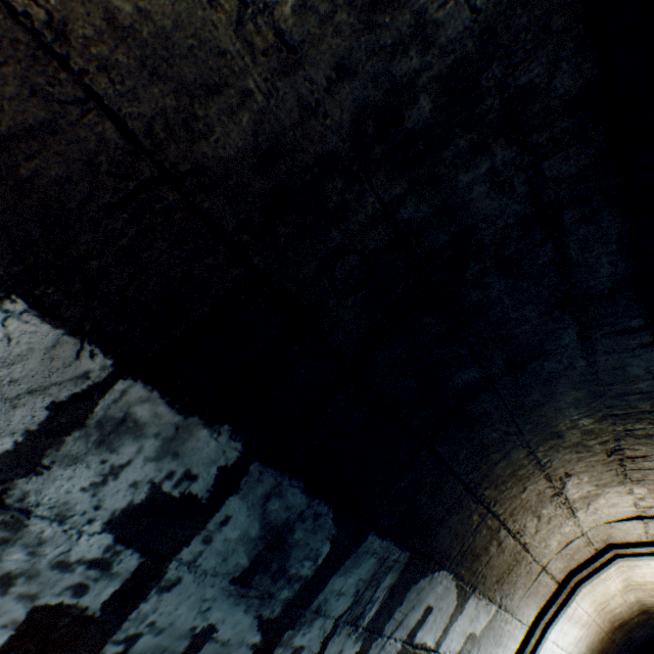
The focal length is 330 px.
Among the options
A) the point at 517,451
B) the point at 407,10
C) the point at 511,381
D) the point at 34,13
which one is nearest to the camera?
the point at 34,13

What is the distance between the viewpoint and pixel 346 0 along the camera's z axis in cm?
59

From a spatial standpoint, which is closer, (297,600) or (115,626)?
(115,626)

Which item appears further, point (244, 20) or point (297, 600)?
point (297, 600)

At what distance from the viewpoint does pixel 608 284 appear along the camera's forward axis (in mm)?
929

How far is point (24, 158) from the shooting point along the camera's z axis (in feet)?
1.77

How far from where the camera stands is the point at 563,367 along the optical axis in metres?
1.17

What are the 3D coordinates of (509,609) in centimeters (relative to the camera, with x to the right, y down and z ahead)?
(107, 165, 191)

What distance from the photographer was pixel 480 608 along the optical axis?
67.8 inches

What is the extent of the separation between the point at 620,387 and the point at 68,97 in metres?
1.76

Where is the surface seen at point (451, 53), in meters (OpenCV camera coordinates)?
(0.24, -0.54, 0.64)

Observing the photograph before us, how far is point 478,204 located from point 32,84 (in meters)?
0.90

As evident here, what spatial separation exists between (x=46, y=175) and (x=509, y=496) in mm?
1974

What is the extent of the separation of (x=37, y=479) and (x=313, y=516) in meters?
0.71

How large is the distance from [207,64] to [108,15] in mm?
155

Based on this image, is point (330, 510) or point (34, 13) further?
point (330, 510)

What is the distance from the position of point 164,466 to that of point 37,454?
0.77ft

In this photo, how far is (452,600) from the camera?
155 centimetres

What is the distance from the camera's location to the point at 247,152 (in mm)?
670

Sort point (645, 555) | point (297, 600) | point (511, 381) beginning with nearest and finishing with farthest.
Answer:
point (297, 600), point (511, 381), point (645, 555)

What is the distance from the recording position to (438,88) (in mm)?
673

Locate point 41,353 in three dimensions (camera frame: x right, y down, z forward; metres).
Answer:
(-0.53, 0.05, 0.60)

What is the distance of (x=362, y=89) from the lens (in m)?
0.67
